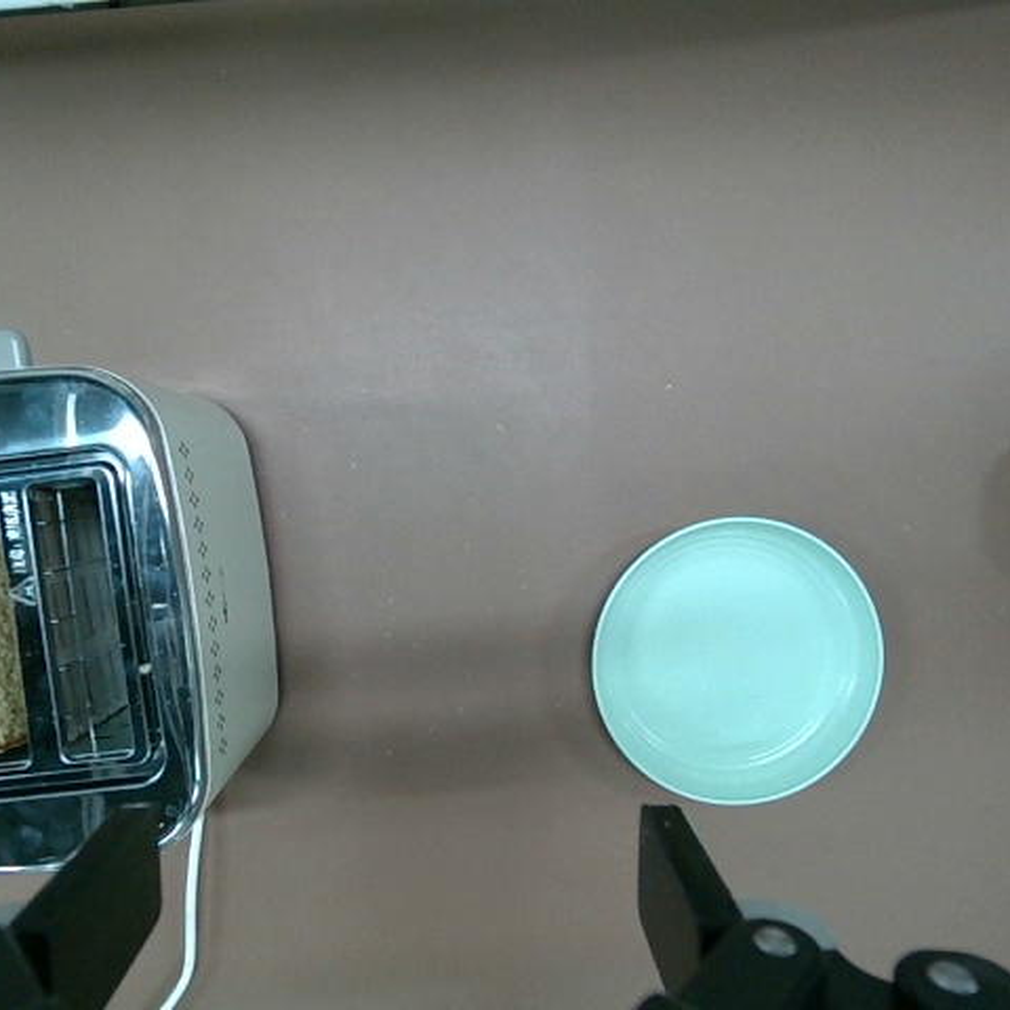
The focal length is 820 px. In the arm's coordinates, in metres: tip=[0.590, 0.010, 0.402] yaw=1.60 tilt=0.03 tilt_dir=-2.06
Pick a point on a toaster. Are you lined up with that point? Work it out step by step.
Toaster: pixel (91, 611)
Spot straight below the gripper: (454, 559)
Gap right in the picture ≈ -0.190 m
Gap up in the picture ≈ -0.006 m
Picture right, in the arm's axes = (cos(yaw), sin(yaw)) = (cos(1.60), sin(1.60)) = (-0.029, 1.000)
Picture up, in the arm's axes = (-sin(yaw), cos(yaw)) = (-1.000, -0.029)
Move = gap right × picture right + gap up × picture up = -0.190 × (-0.029, 1.000) + (-0.006) × (-1.000, -0.029) = (0.012, -0.190) m
Goal = tip + move = (0.590, 0.010) + (0.012, -0.190) = (0.602, -0.180) m
Length of the move = √(0.012² + (-0.190)²) = 0.190 m
Lined up (within 0.02 m)? 0.190 ≥ 0.02, so no
